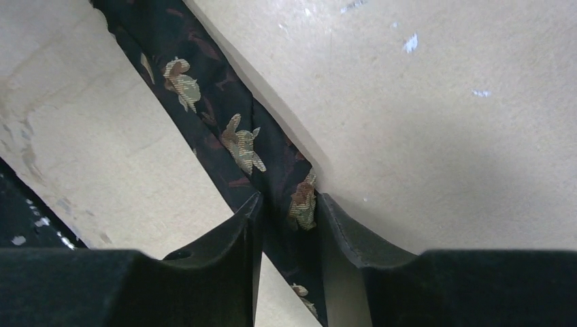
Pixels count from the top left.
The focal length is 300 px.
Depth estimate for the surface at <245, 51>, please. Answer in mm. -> 145 mm.
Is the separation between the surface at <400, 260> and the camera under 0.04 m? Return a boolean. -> False
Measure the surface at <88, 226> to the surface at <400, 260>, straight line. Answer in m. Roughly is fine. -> 0.21 m.
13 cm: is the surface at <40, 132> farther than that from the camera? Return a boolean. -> True
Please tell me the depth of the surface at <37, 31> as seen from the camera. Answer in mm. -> 170 mm.
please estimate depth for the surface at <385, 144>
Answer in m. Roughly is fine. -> 0.14 m.
